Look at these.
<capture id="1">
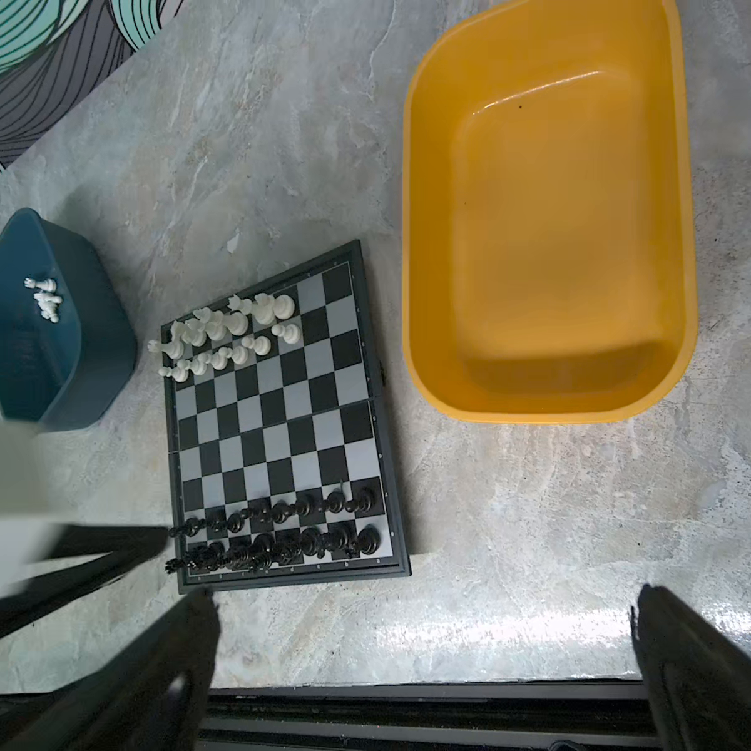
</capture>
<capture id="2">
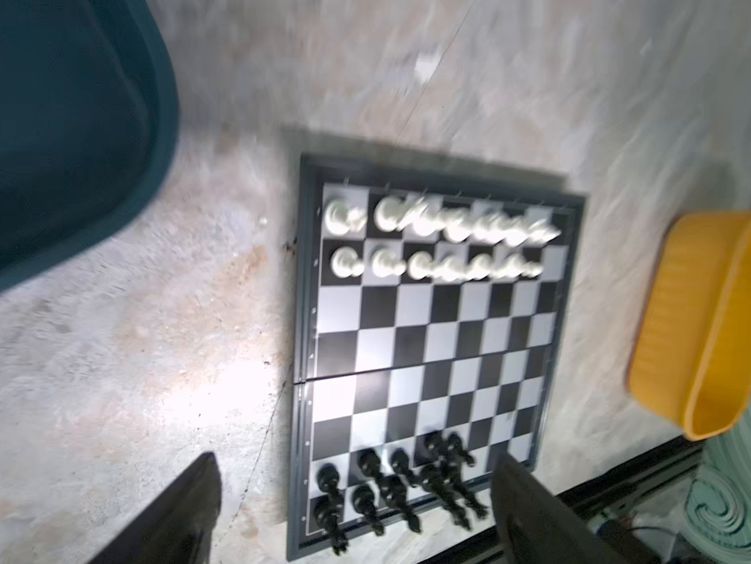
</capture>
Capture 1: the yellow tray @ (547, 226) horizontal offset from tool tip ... Right 9.1 cm
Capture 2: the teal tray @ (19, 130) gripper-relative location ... Left 14.2 cm / up 7.8 cm / forward 9.5 cm
